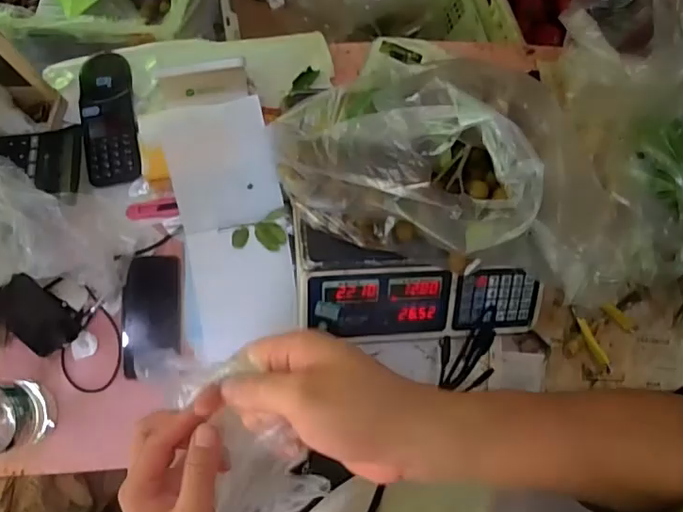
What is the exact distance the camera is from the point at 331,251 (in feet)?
2.222

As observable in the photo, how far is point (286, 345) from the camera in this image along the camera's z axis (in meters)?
0.348

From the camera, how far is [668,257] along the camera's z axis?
76.7cm

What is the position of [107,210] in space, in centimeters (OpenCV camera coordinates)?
(-30.9, -6.7, 73.2)

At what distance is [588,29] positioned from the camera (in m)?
0.717

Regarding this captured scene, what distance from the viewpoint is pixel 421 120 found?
1.442 feet

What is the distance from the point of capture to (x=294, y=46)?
2.898 ft

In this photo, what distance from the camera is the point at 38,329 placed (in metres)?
0.635

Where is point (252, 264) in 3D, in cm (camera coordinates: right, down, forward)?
(-11.5, 1.1, 74.5)

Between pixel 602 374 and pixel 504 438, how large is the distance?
59.5 centimetres

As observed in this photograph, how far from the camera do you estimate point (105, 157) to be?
0.749 meters

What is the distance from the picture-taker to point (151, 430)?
0.399 meters

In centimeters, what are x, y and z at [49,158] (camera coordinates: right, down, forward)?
(-36.3, -13.5, 66.6)
